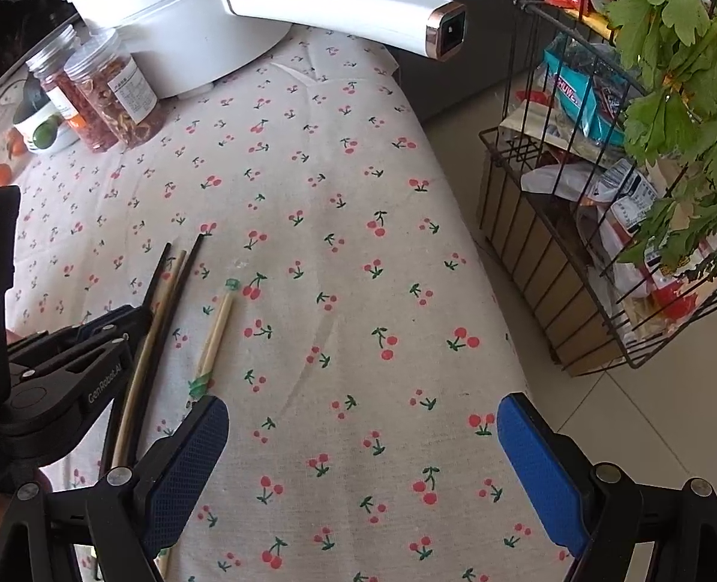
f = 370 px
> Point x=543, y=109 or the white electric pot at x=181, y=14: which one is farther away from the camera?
point x=543, y=109
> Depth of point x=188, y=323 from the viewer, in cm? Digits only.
21.7
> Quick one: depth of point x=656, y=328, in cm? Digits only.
24.0
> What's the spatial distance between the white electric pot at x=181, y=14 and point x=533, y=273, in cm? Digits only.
46.7
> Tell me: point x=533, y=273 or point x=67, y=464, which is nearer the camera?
point x=67, y=464
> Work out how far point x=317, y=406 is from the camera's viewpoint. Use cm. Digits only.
18.5
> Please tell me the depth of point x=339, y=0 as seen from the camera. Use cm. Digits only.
19.0
